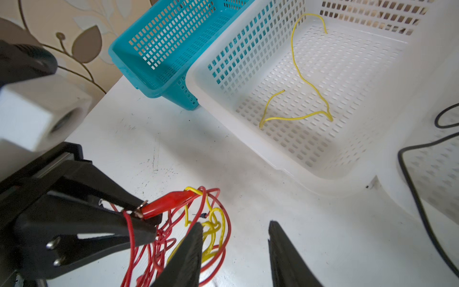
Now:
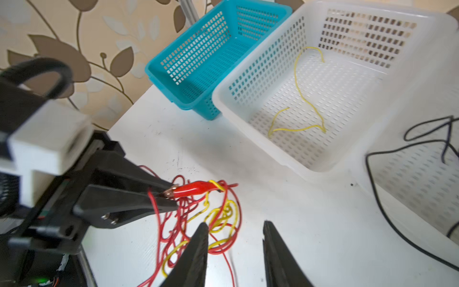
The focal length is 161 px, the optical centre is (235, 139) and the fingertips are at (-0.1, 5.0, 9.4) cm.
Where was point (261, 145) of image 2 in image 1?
[250, 142]
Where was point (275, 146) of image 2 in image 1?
[268, 143]
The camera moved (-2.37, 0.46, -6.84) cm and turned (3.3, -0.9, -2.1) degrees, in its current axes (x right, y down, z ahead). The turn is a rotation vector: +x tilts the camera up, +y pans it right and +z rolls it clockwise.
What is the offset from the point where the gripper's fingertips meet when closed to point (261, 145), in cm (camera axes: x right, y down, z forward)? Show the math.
In image 1: (250, 142)
Lens distortion: small
Without the rotation = (250, 142) rotated by (-3.3, 0.9, 2.1) degrees = (252, 152)
Disparity in x = 252 - 261 = -9 px, too small to triangulate
Estimated depth ~ 24.4 cm
Right of the camera = (x - centre x) * depth / focal length = (261 - 235) * 24.4 / 161 = 3.9 cm
Down from the camera = (y - centre y) * depth / focal length = (145 - 139) * 24.4 / 161 = 0.9 cm
Offset = (right, down, depth) - fingertips = (3.9, 0.9, 24.4) - (-0.1, 5.0, 9.4) = (4.0, -4.1, 15.0) cm
Between the fingers? no
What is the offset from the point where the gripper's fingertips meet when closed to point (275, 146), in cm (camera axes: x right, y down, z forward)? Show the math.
In image 1: (268, 143)
Lens distortion: small
Without the rotation = (268, 143) rotated by (-3.3, 0.9, 2.1) degrees = (270, 154)
Disparity in y = 154 - 146 = 8 px, too small to triangulate
Estimated depth ~ 23.5 cm
Right of the camera = (x - centre x) * depth / focal length = (275 - 235) * 23.5 / 161 = 5.8 cm
Down from the camera = (y - centre y) * depth / focal length = (146 - 139) * 23.5 / 161 = 1.0 cm
Offset = (right, down, depth) - fingertips = (5.8, 1.0, 23.5) - (-0.1, 5.0, 9.4) = (5.9, -4.0, 14.1) cm
Between the fingers? no
